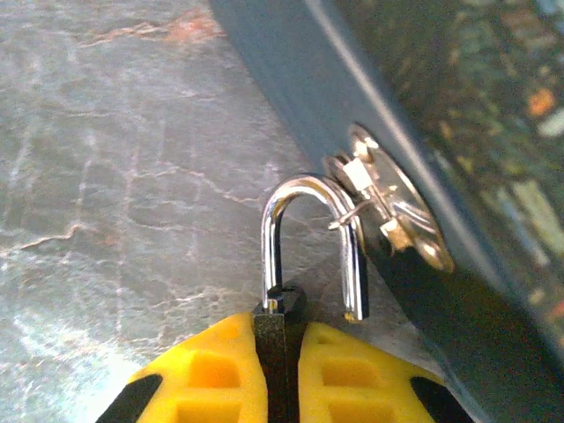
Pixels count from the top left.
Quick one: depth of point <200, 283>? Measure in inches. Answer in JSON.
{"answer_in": 4.2}

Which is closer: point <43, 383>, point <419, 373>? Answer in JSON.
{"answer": "point <419, 373>"}

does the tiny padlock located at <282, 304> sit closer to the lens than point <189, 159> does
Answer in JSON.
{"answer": true}

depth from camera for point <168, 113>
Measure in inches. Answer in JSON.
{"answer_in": 4.3}

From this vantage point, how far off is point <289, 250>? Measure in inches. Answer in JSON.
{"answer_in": 4.2}

